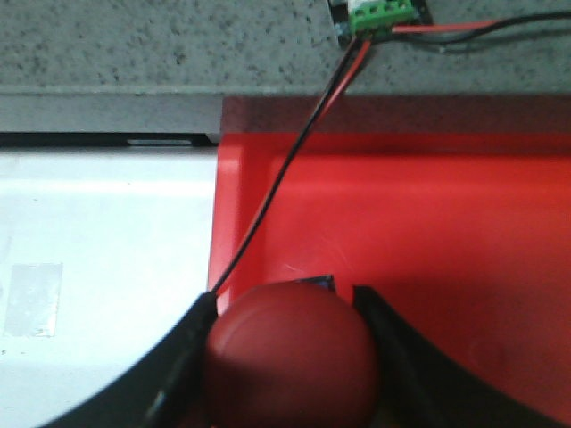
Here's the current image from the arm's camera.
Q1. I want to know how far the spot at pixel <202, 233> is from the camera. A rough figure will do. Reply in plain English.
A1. Looking through the camera, the spot at pixel <202, 233> is about 25 cm away.

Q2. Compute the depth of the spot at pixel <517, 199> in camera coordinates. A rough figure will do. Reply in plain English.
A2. The spot at pixel <517, 199> is at a depth of 23 cm.

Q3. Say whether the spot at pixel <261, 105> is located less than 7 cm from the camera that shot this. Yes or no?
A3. no

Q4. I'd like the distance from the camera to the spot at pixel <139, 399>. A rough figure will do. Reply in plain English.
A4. Along the camera's viewing axis, the spot at pixel <139, 399> is 7 cm out.

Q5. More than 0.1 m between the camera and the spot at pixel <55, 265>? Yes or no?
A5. yes

